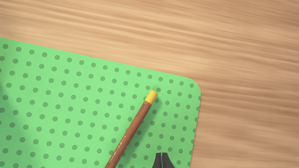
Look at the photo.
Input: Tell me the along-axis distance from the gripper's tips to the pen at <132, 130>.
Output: 0.8 centimetres
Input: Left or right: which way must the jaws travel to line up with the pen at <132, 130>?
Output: left
